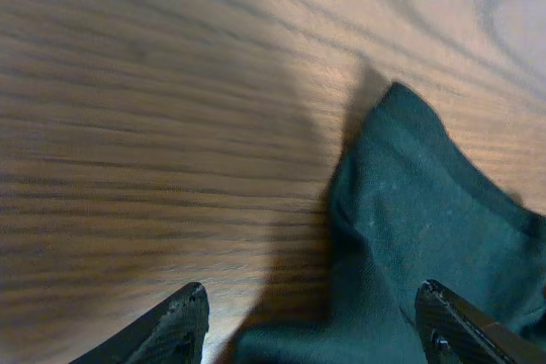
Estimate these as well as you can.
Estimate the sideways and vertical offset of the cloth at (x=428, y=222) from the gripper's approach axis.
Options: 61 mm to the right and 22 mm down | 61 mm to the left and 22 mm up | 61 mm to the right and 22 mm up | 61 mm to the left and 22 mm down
61 mm to the right and 22 mm down

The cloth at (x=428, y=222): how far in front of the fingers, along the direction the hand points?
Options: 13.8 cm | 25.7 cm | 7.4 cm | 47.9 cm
7.4 cm

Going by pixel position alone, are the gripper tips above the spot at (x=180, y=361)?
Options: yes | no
yes

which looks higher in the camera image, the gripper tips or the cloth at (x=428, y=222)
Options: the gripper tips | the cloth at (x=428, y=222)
the cloth at (x=428, y=222)

